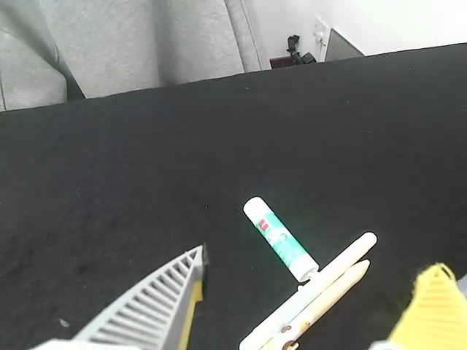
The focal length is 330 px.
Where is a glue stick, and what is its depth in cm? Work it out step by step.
Location: (290, 251)
Edge pixels: (247, 202), (310, 275)
Size in the image = sqrt((310 - 247)^2 + (275 - 202)^2) = 96 px
True size: about 8.2 cm
Distance = focal length * true size / size in the image = 330 * 8.2 / 96 = 28.2 cm
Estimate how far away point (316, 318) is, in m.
0.233
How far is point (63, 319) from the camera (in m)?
0.245
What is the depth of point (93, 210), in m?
0.308
